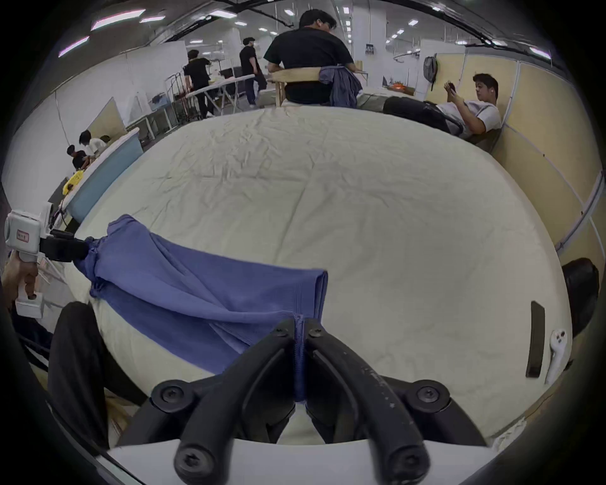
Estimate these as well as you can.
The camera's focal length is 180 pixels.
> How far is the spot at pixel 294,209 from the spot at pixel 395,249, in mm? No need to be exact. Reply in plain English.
Approximately 169 millimeters.
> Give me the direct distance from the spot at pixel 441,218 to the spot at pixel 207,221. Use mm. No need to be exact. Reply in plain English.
I get 429 millimeters.
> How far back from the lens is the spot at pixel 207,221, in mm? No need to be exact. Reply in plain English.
It's roughly 291 millimeters from the lens.
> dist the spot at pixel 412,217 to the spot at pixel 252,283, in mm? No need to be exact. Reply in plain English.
It comes to 272 millimeters.
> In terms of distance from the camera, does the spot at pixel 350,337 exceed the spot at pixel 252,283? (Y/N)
N
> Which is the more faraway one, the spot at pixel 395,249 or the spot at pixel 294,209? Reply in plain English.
That would be the spot at pixel 294,209.
